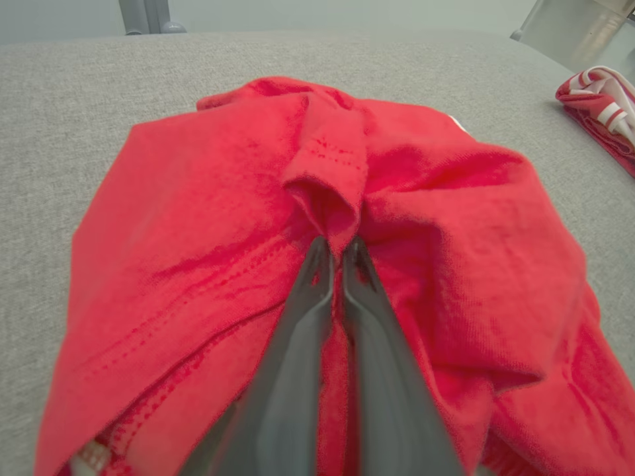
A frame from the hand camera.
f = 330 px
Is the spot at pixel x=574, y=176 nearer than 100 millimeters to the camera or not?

Nope

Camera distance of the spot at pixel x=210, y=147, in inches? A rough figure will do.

4 inches

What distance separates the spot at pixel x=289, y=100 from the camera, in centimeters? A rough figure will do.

12 centimeters

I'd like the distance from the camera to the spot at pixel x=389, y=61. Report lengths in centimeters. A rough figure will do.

28 centimeters

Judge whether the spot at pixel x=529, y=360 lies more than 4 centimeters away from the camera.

Yep

